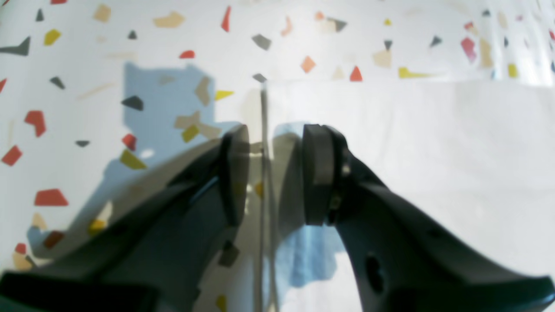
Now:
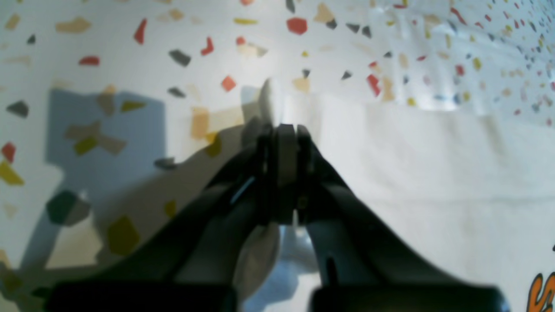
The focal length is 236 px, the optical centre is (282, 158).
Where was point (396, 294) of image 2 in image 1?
on the gripper
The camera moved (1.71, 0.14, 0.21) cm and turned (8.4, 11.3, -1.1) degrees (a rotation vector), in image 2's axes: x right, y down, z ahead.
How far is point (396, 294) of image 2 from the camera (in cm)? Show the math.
Match in image 1: it moves with the camera, so can't triangulate
Depth: about 3.9 cm
